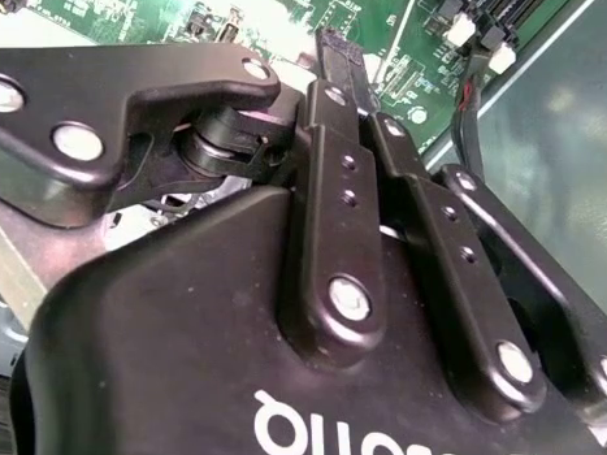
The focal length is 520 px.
Prompt: Which one is closer up, point <549, 245> or point <89, 265>?
Response: point <89, 265>

Prompt: Which one is closer up, point <540, 381> or point <530, 46>?
Response: point <540, 381>

Prompt: Which one is closer up, point <342, 220> or point <297, 72>?
Response: point <342, 220>

